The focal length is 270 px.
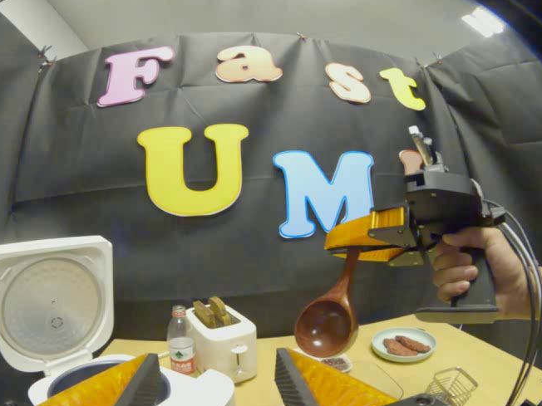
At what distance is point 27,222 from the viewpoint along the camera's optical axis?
63.8 cm

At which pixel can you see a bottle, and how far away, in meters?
(180, 345), 0.516 meters

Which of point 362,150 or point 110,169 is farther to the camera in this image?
point 362,150

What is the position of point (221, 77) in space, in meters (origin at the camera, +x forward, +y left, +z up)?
(0.881, 0.154, 0.539)

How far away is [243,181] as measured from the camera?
85.1 centimetres

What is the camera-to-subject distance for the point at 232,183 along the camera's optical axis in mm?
834

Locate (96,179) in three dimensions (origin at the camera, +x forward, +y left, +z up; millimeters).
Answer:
(730, 560, 108)

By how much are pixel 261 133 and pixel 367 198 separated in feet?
1.47

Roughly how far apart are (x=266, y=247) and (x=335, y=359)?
45.5 centimetres

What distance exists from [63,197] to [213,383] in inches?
31.81

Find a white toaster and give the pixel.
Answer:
(225, 340)

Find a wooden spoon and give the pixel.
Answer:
(328,320)

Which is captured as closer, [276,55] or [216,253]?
[216,253]

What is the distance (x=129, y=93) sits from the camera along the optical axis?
0.81m

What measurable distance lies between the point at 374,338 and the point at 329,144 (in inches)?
29.45

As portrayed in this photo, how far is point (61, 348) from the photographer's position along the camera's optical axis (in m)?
0.29

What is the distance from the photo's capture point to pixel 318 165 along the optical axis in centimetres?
90.1

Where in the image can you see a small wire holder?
(450, 387)

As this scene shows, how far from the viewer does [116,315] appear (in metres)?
0.71

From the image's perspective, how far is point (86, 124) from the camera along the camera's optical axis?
2.455 ft

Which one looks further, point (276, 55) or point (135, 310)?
point (276, 55)
